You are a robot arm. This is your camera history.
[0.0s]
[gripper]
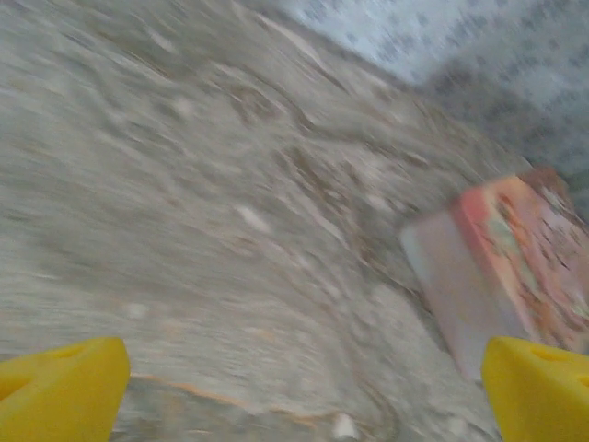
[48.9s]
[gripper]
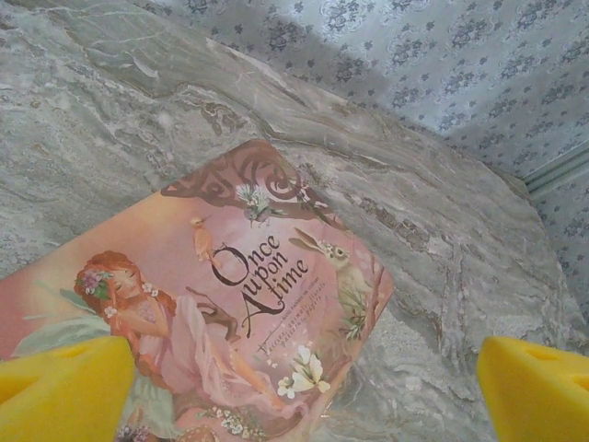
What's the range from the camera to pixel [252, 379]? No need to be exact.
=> About 214 millimetres
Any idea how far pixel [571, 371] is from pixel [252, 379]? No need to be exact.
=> About 177 millimetres
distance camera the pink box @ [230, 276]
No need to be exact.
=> About 238 millimetres
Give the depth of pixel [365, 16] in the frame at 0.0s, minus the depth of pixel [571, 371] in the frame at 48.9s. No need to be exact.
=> 364 millimetres
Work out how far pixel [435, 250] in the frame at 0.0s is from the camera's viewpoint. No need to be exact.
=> About 358 millimetres
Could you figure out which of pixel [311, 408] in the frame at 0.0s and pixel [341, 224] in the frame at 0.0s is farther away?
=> Pixel [341, 224] in the frame at 0.0s
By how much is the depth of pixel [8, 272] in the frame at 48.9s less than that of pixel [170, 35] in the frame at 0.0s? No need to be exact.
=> 78 millimetres
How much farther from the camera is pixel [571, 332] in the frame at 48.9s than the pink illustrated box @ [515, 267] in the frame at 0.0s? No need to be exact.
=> 263 millimetres
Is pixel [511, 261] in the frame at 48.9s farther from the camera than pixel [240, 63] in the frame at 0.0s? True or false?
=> True
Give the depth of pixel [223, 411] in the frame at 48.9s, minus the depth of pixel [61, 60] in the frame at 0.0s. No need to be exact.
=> -66 millimetres
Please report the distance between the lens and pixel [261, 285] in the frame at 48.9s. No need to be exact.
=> About 247 millimetres
